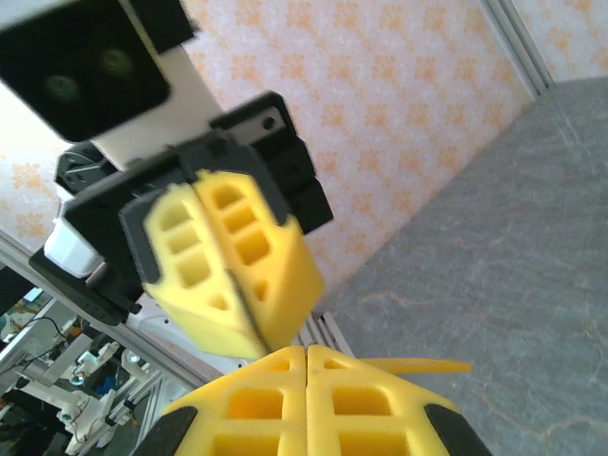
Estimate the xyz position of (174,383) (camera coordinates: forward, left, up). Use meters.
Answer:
(1.062, 0.384, -0.456)

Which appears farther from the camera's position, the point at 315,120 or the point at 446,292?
the point at 315,120

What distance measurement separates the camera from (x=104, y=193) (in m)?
0.14

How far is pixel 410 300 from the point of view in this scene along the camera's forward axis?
633 millimetres

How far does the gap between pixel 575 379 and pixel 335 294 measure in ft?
1.59

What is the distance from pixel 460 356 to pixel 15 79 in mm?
526

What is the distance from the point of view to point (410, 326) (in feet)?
1.94

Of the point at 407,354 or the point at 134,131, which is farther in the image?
the point at 407,354

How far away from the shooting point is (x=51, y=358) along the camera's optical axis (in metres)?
0.81

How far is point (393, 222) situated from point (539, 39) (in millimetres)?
481

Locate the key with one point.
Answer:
[423, 365]

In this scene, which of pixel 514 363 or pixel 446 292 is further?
pixel 446 292

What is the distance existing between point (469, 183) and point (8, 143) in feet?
2.86

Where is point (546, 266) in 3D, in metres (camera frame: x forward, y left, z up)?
(0.496, -0.322, -0.056)

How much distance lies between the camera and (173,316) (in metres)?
0.11

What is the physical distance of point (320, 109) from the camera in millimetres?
750

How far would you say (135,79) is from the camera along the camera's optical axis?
12.1 cm

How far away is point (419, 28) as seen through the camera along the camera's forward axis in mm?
749
